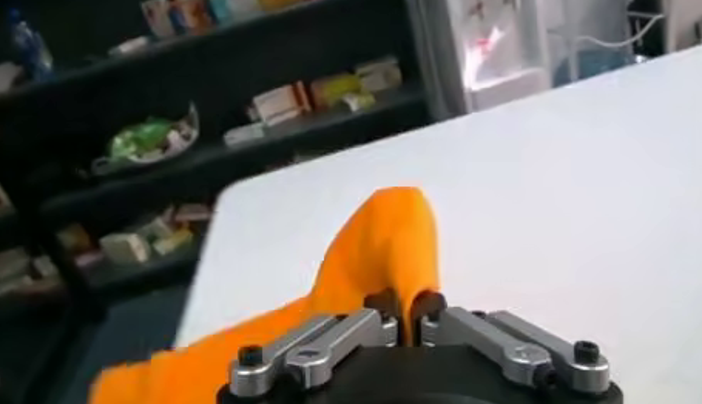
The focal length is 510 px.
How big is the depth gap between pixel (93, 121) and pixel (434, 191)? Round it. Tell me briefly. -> About 1.4 m.
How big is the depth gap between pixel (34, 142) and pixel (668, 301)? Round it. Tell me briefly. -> About 1.6 m.
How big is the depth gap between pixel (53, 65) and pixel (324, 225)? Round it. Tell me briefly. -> About 1.2 m.
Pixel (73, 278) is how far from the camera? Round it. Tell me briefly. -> That's 1.8 m.
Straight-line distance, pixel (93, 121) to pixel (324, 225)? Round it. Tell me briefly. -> They're about 1.7 m apart.
